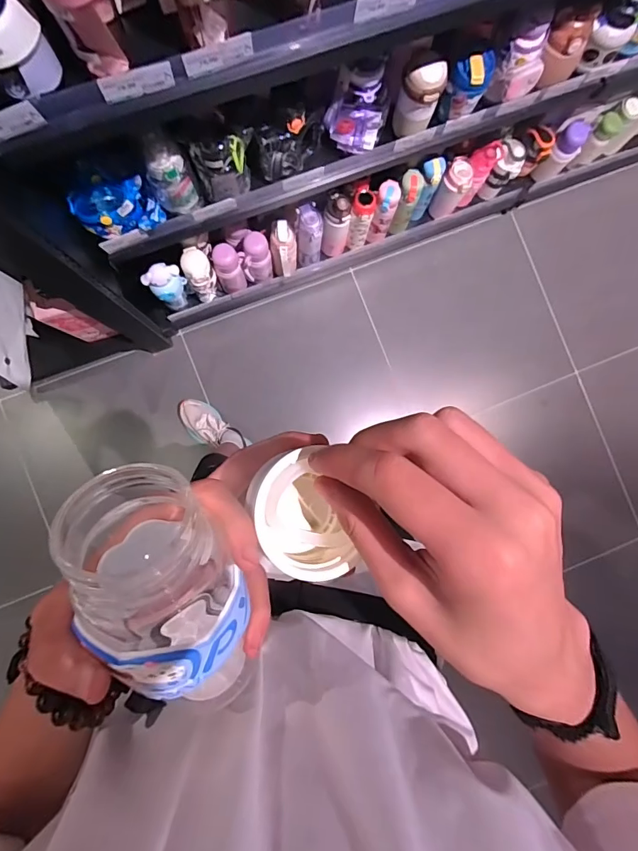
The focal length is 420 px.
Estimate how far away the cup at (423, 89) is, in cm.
85.3
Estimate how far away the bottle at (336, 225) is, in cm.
117.7
